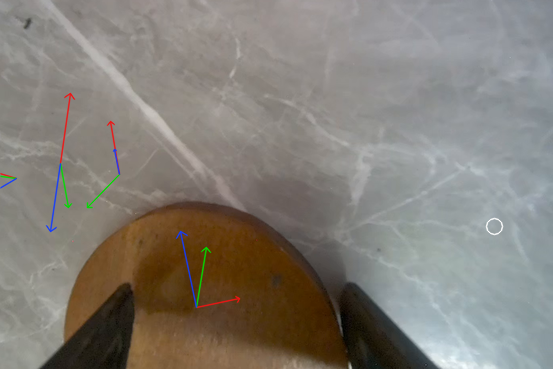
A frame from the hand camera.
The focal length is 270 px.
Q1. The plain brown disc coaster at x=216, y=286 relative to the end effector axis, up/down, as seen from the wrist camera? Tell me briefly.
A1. That's 1.0 cm up, gripper frame.

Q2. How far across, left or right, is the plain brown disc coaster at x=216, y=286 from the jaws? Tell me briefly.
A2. About 0.6 cm to the left, I think.

